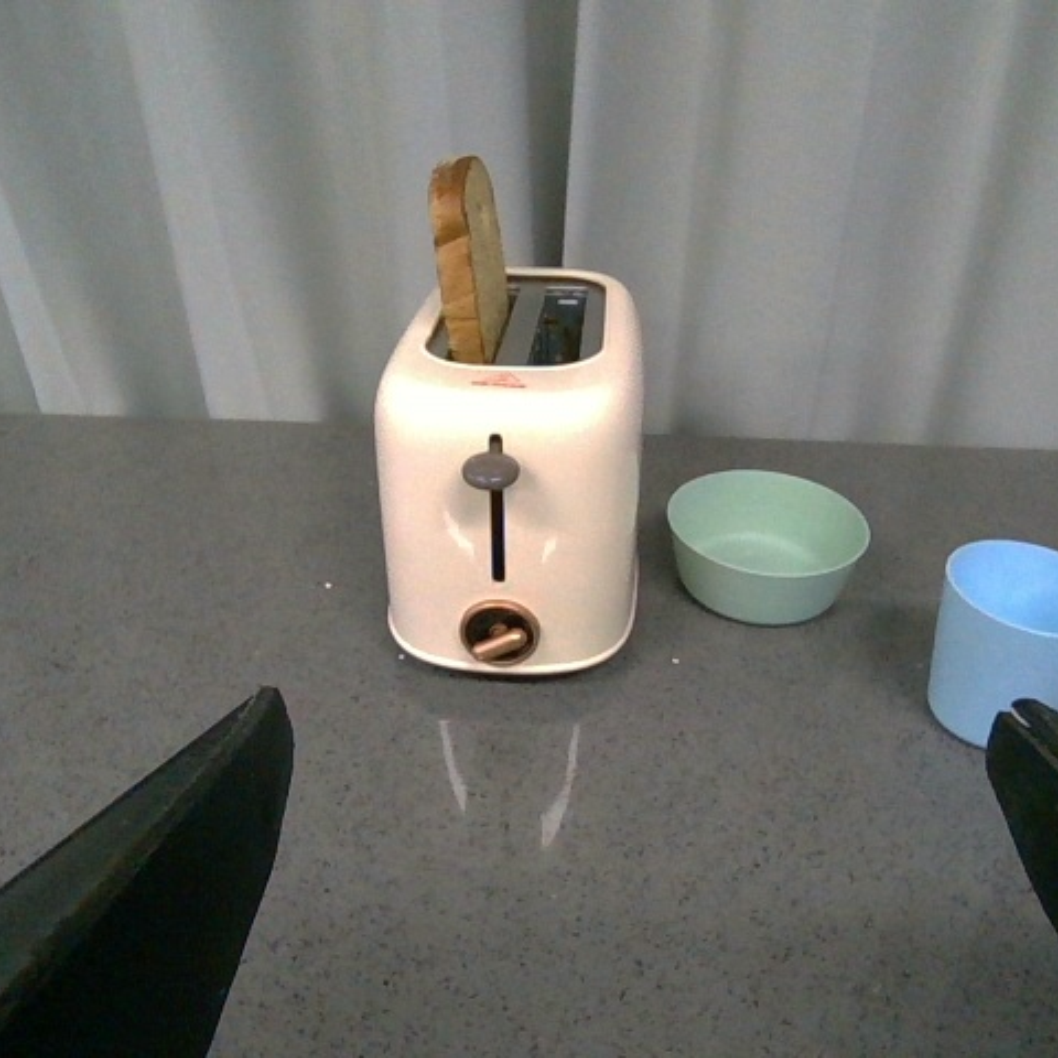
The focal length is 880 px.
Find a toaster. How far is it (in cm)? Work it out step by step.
Location: (508, 457)
Edges: (378, 472), (638, 472)
Span in the image = 638 − 378 = 260 px
Actual span ≈ 12.2 cm
Distance from the camera = focal length × actual span ÷ span in the image = 880 × 12.2 ÷ 260 = 41.3 cm
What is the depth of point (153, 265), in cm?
69.0
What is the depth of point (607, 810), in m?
0.396
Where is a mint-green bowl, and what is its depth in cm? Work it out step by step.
Location: (768, 545)
Edges: (675, 547), (867, 547)
Span in the image = 867 − 675 = 192 px
Actual span ≈ 11.4 cm
Distance from the camera = focal length × actual span ÷ span in the image = 880 × 11.4 ÷ 192 = 52.2 cm
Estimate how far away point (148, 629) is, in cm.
50.4
